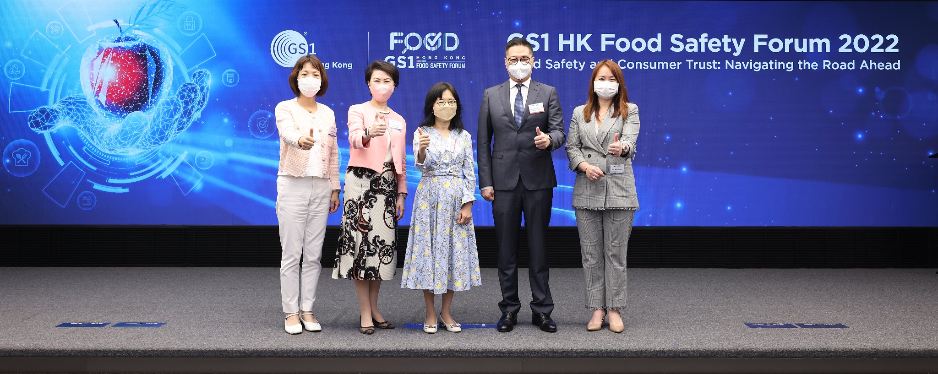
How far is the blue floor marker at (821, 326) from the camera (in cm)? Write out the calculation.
Edges: (796, 325), (847, 326)
Real size across the line of sight ≈ 26.5 cm
Apparent size = sqrt((847 - 796)^2 + (326 - 325)^2) = 51 px
Focal length ≈ 620 px
Distance = focal length * real size / apparent size = 620 * 26.5 / 51 = 322.2 cm
